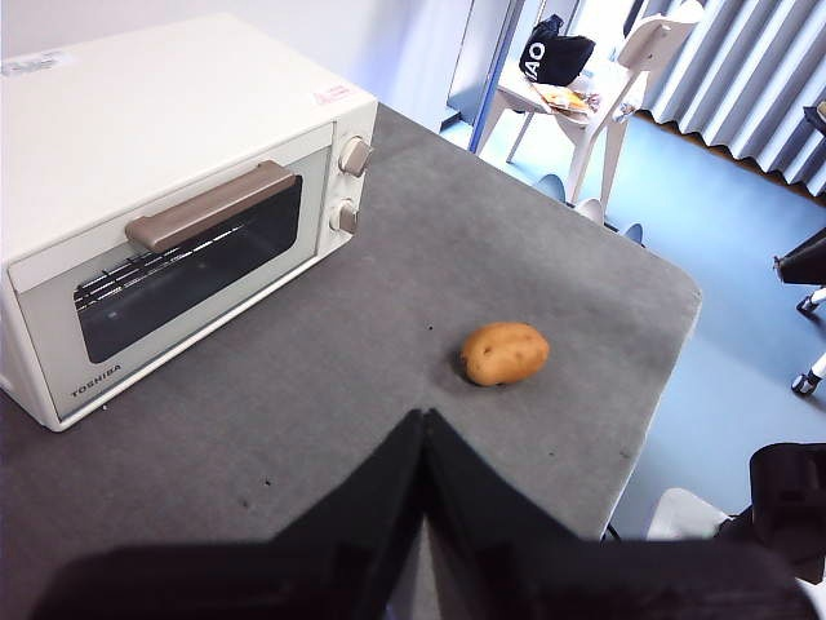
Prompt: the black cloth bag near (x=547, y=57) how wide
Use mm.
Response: 209

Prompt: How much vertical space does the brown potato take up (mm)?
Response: 56

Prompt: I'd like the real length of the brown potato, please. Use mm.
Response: 92

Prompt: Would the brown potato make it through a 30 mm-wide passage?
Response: No.

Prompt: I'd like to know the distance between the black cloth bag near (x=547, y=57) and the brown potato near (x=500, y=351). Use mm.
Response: 1610

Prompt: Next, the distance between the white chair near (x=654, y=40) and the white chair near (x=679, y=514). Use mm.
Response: 1460

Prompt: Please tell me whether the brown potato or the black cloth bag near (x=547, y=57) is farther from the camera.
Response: black cloth bag

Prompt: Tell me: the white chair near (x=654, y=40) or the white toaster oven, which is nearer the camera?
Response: white toaster oven

